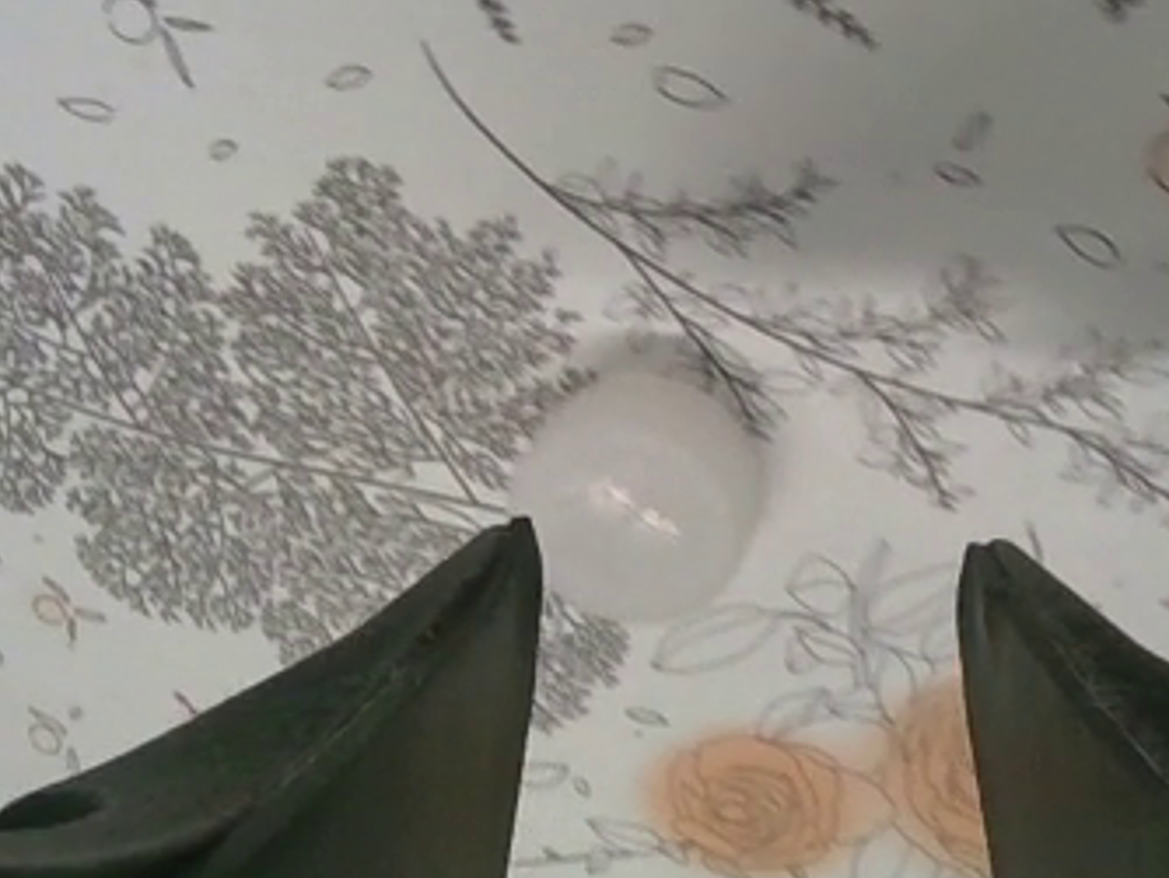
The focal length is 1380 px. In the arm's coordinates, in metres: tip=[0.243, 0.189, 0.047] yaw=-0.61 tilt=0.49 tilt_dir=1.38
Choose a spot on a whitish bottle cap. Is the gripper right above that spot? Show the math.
Whitish bottle cap: at (642, 470)
Spot straight below the gripper: (809, 420)
Offset right in the picture ≈ -0.023 m
Offset up in the picture ≈ -0.010 m
Picture right, in the arm's axes = (cos(yaw), sin(yaw)) = (cos(-0.61), sin(-0.61)) = (0.820, -0.573)
Picture up, in the arm's axes = (-sin(yaw), cos(yaw)) = (0.573, 0.820)
Move = offset right * picture right + offset up * picture up = -0.023 * (0.820, -0.573) + (-0.010) * (0.573, 0.820) = (-0.025, 0.005) m
New position = tip + move = (0.243, 0.189) + (-0.025, 0.005) = (0.218, 0.194) m
Length of the move = sqrt((-0.025)^2 + 0.005^2) = 0.025 m
Lined up (within 0.02 m)? 0.025 >= 0.02, so no
